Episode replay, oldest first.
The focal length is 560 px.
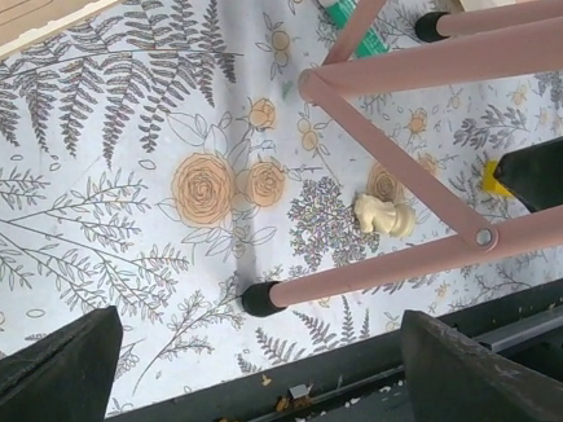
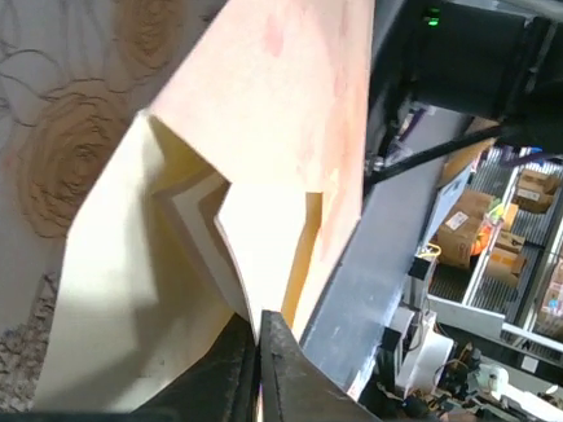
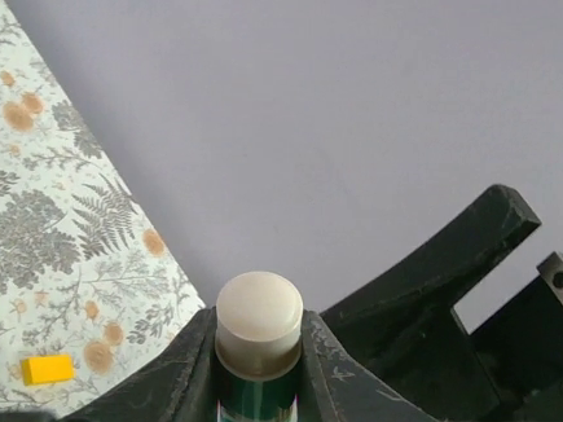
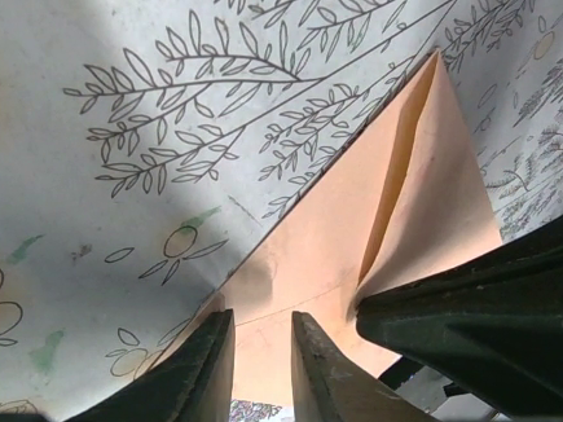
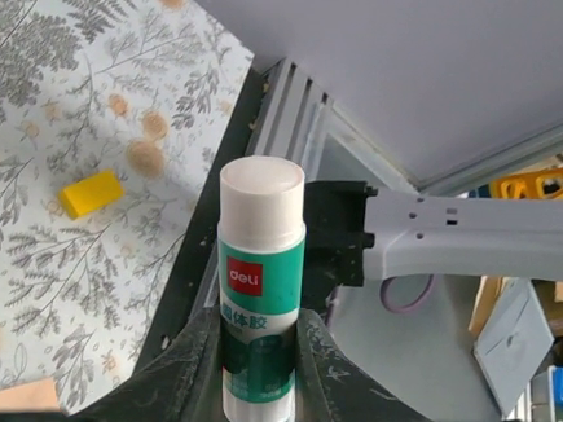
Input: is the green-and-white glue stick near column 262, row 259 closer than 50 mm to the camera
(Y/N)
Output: N
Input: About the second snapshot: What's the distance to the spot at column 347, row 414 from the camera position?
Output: About 78 mm
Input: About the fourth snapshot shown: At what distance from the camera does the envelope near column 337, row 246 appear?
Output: About 165 mm
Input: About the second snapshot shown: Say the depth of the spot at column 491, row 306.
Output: About 3709 mm
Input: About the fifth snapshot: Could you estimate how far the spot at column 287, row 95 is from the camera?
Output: About 704 mm
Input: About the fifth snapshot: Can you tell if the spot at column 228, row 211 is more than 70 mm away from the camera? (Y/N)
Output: Y
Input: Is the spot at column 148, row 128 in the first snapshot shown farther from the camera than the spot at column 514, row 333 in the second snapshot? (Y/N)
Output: N
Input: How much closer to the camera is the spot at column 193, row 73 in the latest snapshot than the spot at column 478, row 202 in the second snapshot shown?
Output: 3135 mm
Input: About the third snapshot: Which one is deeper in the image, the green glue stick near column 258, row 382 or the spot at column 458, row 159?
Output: The spot at column 458, row 159
